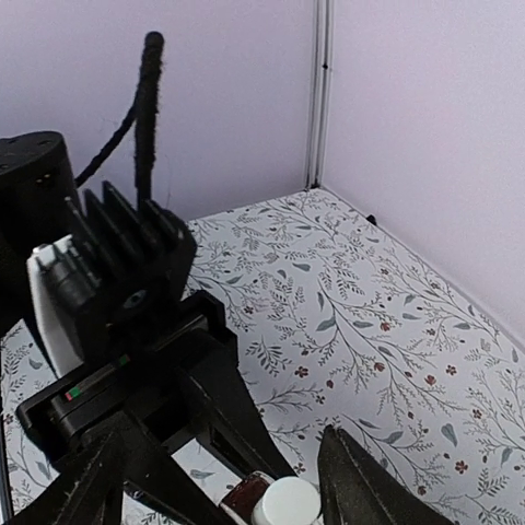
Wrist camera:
- Identify whether the small bottle is left or right of the gripper in the image.
- The small bottle? right.
- Sideways adjustment for the white cap in millimetres?
- I'd say 18 mm to the right.
- Quick one: depth of the white cap in millimetres?
- I'd estimate 80 mm.
